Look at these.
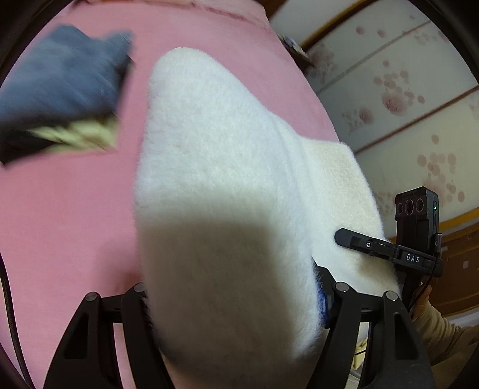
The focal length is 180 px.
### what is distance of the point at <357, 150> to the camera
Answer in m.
1.211 m

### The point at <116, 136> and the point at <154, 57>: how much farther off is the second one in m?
0.097 m

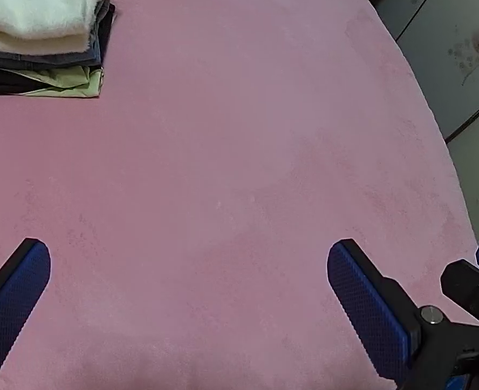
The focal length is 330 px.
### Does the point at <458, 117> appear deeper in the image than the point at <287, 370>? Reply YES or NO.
YES

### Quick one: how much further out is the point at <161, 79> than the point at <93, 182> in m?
0.117 m

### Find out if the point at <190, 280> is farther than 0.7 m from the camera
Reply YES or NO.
NO

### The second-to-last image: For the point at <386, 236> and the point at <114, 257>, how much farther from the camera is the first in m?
0.806 m

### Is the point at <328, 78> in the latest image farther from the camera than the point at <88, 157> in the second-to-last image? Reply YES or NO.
YES

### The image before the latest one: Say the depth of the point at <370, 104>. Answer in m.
1.038 m

